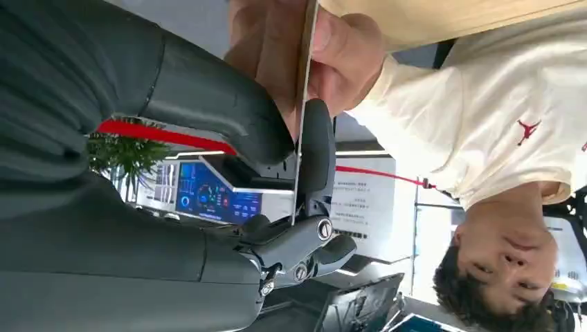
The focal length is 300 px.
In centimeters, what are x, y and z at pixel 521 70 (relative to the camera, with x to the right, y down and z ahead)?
(34.9, -15.1, 45.5)

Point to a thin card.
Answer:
(302, 104)

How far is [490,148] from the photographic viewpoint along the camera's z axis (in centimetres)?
47.9

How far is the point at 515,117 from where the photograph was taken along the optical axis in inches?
18.30

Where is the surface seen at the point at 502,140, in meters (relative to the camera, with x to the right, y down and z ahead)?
(0.332, -0.045, 0.473)

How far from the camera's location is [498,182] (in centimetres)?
49.9

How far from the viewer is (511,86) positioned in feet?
1.505

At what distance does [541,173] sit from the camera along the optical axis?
1.574 feet

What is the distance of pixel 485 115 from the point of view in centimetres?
46.6

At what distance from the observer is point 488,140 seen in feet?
1.561

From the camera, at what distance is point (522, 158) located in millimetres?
480

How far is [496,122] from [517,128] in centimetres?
3.5
